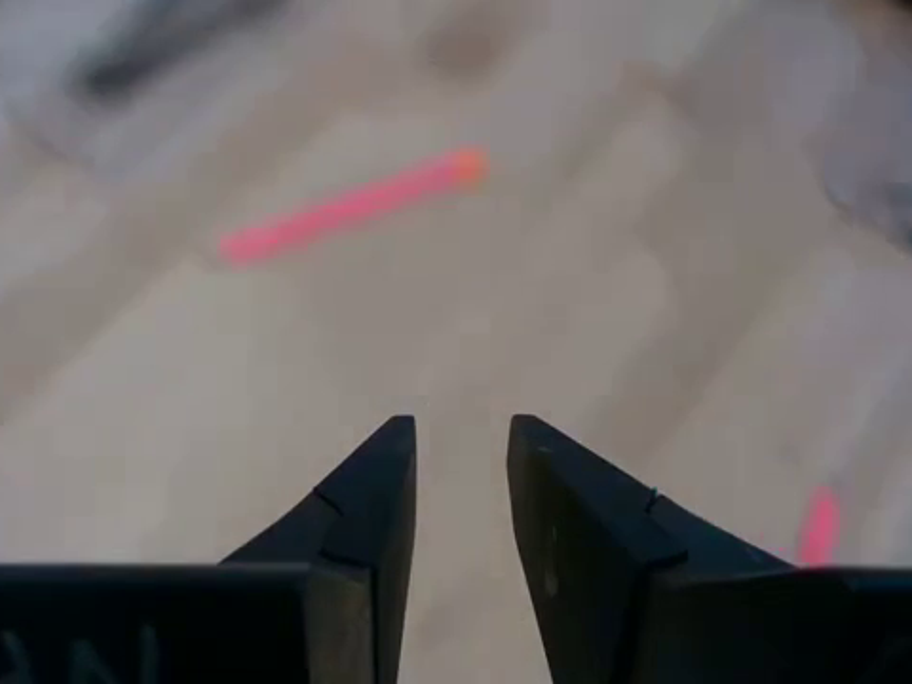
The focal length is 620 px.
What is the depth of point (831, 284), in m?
0.401
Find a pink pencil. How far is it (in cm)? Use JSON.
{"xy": [460, 168], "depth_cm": 39.1}
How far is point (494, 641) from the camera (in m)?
0.326
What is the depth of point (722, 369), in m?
0.378
